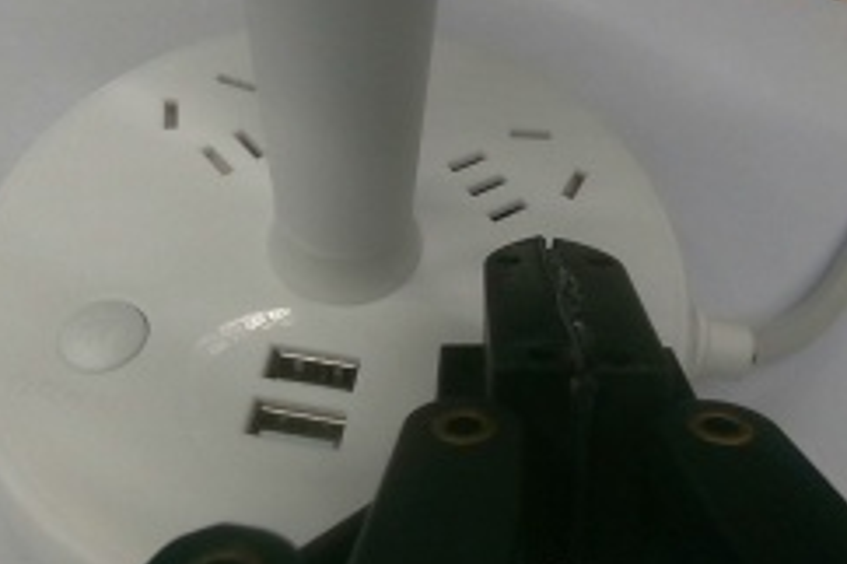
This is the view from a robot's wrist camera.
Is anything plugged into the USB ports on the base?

No, both USB ports are empty.

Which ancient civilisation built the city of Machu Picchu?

Machu Picchu was built by the Inca in the fifteenth century.

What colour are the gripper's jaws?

Black or very dark

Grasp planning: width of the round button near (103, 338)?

approx. 1.2 cm

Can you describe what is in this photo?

A round white base with a thick upright post sits on a pale surface, with a cable leaving its right side. The base has power socket slots, two USB ports and a round button. The gripper's jaws reach in from the bottom of the view.

